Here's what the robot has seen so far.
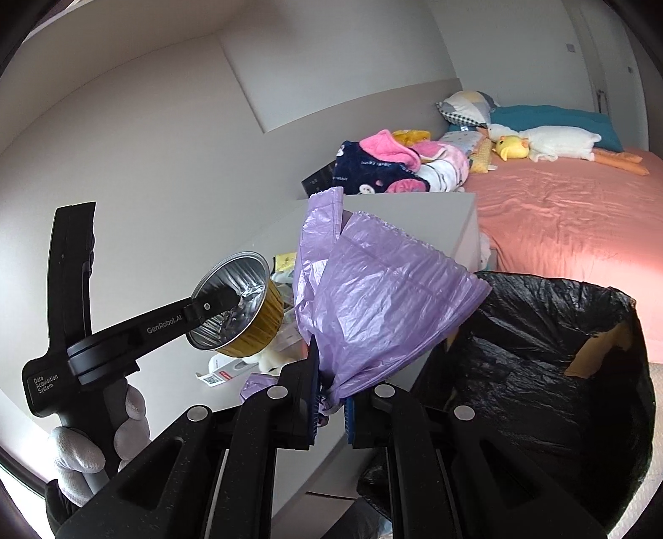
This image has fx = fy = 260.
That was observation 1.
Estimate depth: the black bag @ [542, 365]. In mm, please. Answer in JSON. {"estimate_mm": 355}
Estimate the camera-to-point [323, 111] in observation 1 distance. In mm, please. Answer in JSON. {"estimate_mm": 753}
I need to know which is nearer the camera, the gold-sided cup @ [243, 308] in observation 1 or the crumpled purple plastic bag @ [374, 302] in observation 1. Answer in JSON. {"estimate": "crumpled purple plastic bag"}
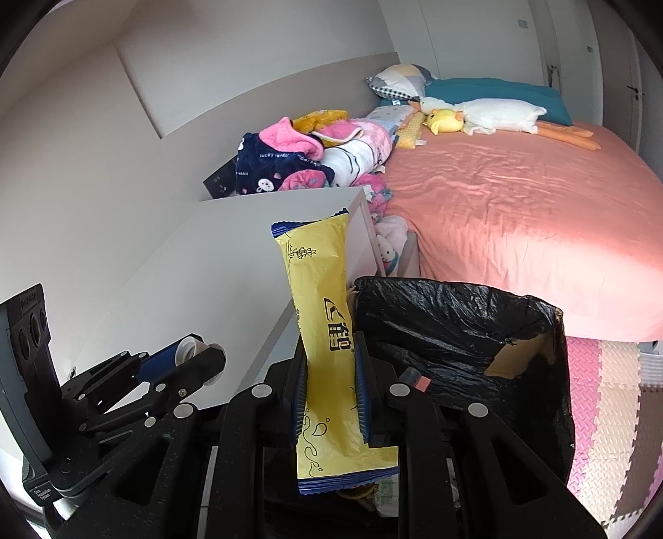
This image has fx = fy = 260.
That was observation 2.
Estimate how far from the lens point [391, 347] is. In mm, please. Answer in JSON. {"estimate_mm": 455}
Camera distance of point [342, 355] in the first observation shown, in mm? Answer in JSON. {"estimate_mm": 88}
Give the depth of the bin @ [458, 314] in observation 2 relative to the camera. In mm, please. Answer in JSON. {"estimate_mm": 325}
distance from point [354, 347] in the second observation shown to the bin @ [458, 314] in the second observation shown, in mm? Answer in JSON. {"estimate_mm": 278}
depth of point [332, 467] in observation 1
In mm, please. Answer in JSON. {"estimate_mm": 176}
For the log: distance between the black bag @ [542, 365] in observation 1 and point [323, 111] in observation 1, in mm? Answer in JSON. {"estimate_mm": 926}
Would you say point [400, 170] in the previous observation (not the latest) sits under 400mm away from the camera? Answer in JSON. {"estimate": false}
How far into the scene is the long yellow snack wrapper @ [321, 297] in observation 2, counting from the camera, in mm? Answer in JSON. {"estimate_mm": 114}
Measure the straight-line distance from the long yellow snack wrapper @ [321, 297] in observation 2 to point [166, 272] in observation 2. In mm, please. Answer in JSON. {"estimate_mm": 446}
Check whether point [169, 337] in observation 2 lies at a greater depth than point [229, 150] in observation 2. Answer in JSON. {"estimate": false}
